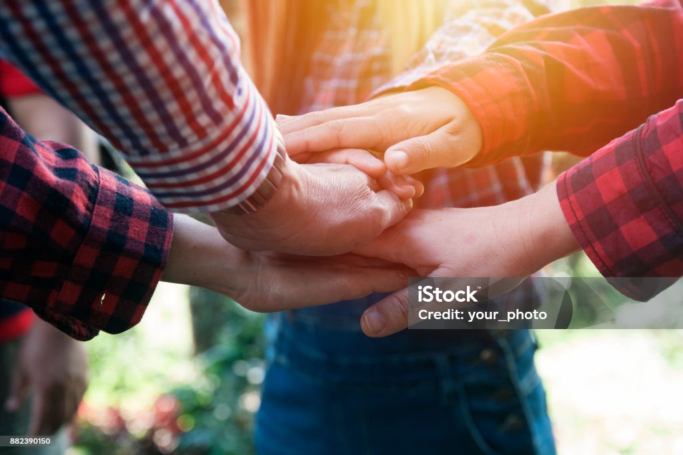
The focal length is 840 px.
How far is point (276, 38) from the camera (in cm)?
74.5
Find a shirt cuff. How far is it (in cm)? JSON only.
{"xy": [113, 262], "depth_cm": 58.9}
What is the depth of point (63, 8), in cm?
43.8
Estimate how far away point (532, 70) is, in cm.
63.5
